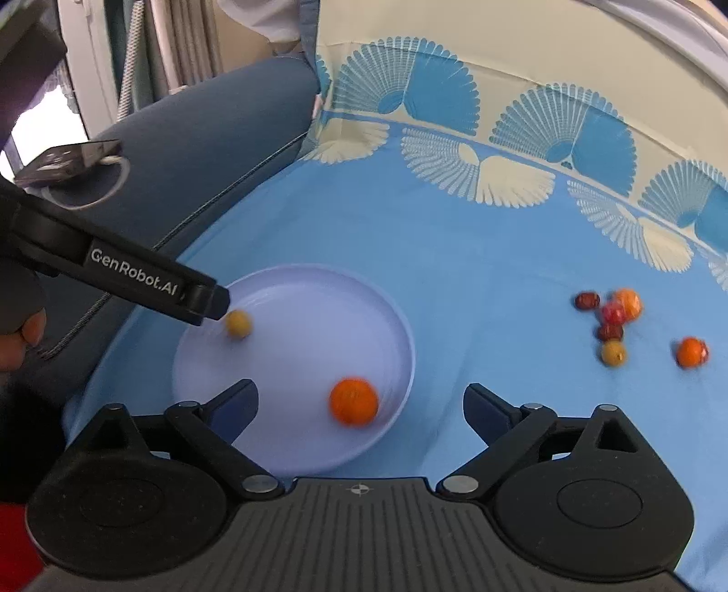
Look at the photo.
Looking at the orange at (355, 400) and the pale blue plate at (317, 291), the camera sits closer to the orange.
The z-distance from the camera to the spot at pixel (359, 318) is 305 millimetres.
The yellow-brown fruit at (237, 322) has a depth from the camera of 286 millimetres.
